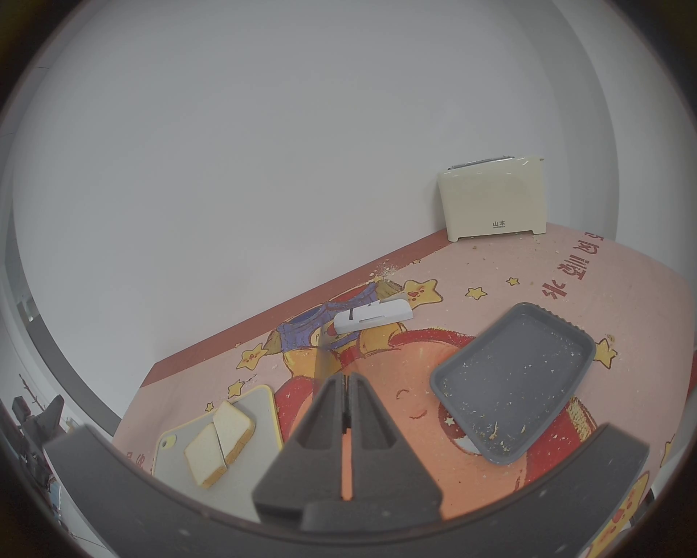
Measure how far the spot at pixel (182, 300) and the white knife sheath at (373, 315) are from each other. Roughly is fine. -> Around 0.47 metres.
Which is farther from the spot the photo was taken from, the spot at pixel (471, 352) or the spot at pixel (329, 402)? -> The spot at pixel (471, 352).
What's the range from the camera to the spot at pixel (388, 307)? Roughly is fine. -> Around 0.26 metres.
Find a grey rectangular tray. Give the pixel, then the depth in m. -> (511, 382), 0.12 metres
